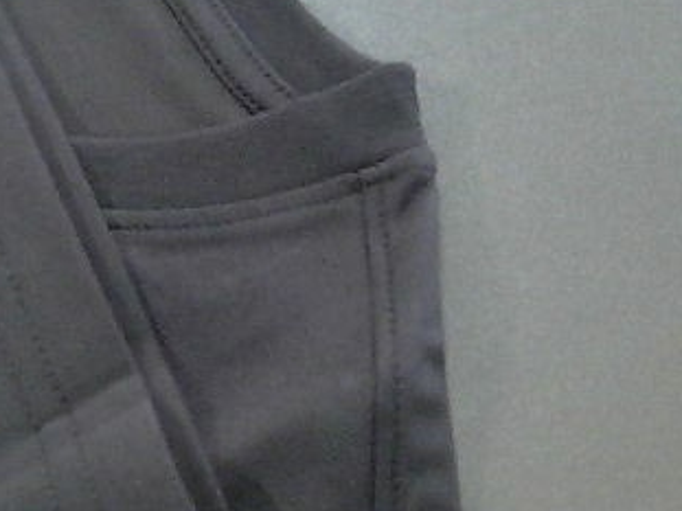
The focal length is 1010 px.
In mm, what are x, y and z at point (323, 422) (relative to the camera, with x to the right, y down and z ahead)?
(-3, 29, 176)

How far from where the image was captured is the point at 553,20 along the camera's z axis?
218 millimetres

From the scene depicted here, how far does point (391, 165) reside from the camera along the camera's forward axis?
196 mm

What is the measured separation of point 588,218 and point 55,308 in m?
0.102

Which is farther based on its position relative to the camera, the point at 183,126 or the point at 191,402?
the point at 183,126

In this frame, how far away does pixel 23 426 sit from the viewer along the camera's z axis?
173 mm

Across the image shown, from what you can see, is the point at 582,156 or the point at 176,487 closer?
the point at 176,487

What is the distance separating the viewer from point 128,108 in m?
0.203

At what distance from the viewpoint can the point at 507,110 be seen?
8.19 inches

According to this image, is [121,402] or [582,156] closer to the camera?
[121,402]

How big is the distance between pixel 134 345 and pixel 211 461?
0.026 metres

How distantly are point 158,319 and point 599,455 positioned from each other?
0.081 meters

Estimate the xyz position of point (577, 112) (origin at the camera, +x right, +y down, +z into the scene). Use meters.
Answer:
(0.046, -0.028, 0.208)

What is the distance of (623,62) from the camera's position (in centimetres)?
21.4

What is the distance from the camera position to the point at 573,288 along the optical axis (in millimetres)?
192

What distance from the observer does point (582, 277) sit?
0.634 feet

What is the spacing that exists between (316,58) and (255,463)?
0.276ft

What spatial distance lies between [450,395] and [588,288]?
0.110ft

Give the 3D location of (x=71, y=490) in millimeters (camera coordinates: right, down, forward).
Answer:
(-46, 40, 168)

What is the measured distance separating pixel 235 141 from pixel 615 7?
84mm

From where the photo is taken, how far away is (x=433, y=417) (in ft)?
0.582
